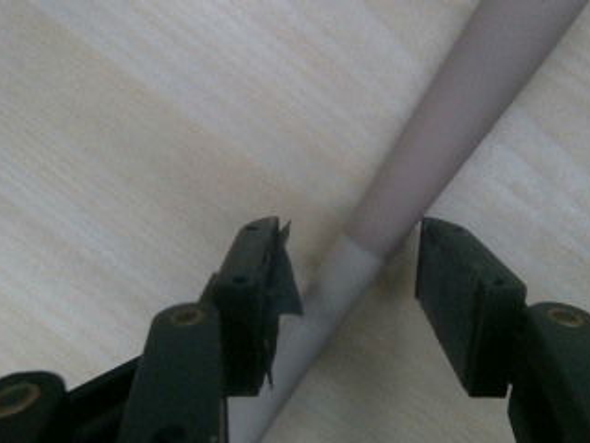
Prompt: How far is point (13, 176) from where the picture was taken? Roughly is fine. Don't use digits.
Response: one hundred thirty-three millimetres

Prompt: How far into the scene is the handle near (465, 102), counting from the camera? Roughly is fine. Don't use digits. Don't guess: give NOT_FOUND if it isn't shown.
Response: ninety-six millimetres

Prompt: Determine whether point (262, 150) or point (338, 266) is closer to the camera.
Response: point (338, 266)

